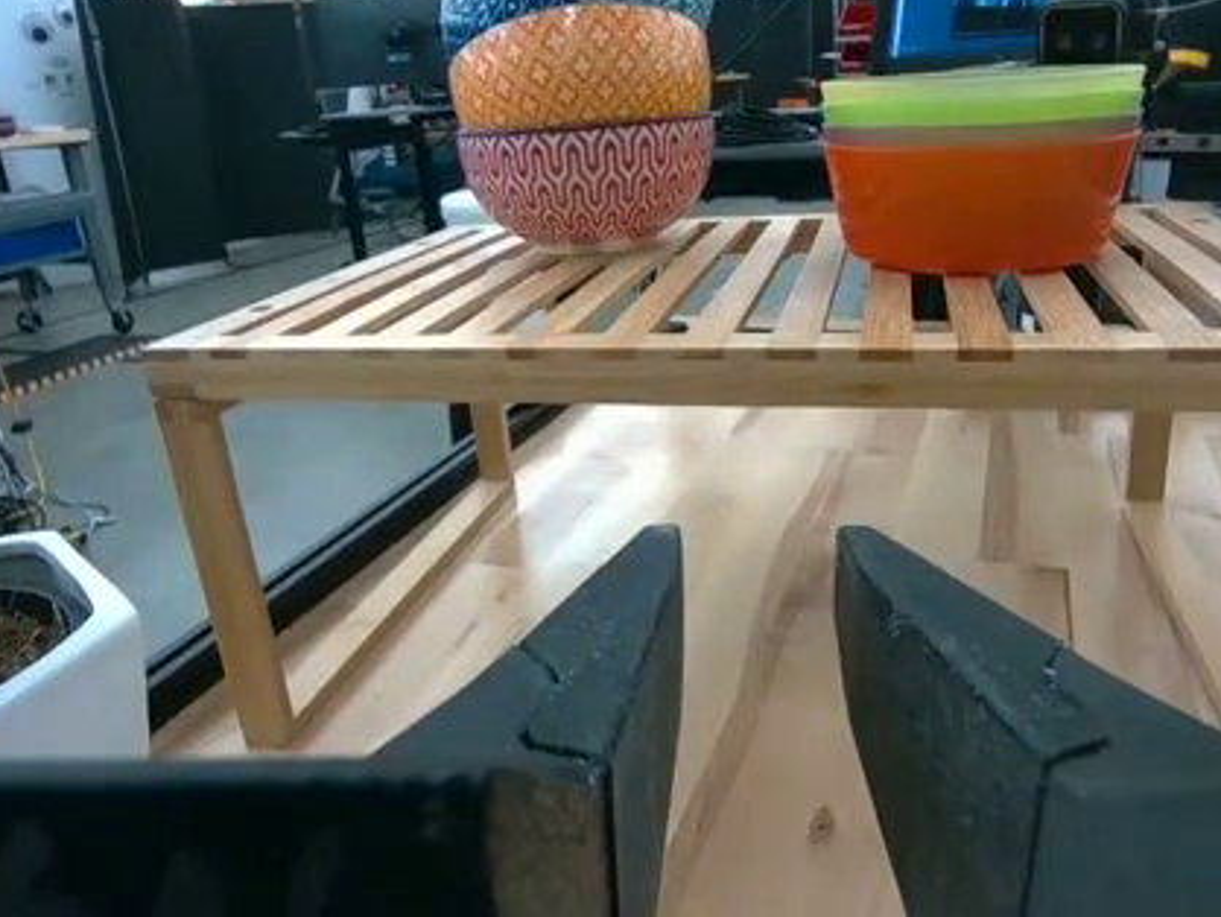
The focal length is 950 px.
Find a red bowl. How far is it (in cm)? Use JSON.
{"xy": [585, 188], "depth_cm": 38.8}
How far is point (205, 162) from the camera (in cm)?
524.7
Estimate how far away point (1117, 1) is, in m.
0.504
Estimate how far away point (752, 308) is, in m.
0.305
